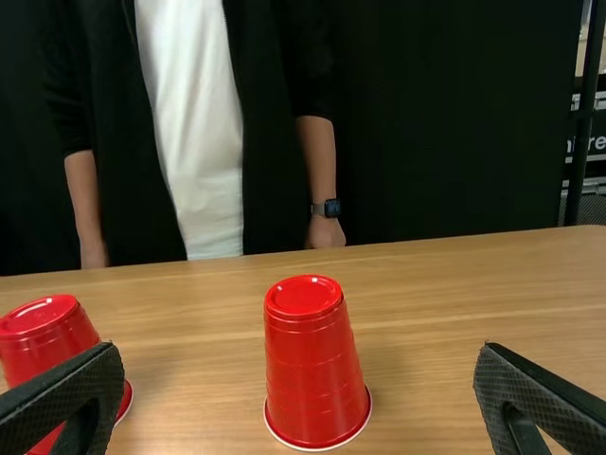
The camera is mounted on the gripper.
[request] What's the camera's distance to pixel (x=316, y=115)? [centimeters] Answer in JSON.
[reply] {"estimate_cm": 69}
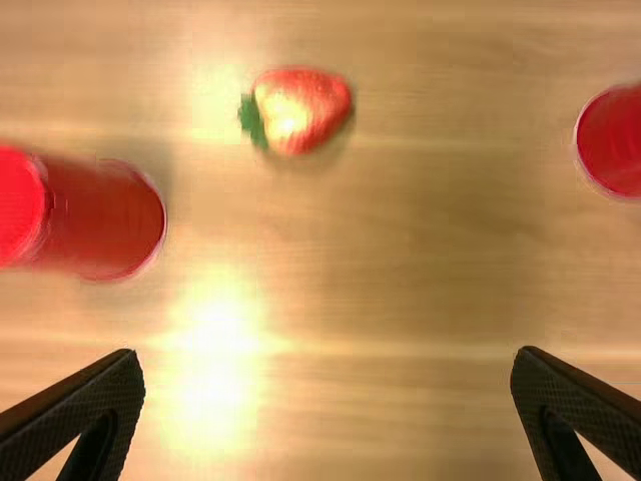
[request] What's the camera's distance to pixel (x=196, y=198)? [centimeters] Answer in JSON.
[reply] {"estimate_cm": 31}
